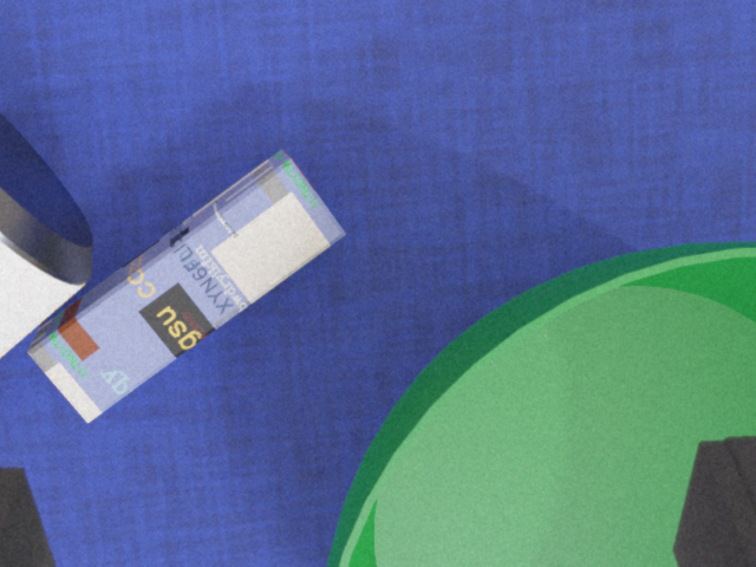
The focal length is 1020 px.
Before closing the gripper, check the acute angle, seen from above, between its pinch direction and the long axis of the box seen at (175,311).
33°
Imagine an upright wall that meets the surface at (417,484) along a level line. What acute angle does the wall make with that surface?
90°
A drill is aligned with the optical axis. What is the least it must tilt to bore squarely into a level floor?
17°
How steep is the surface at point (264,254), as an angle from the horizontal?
0°
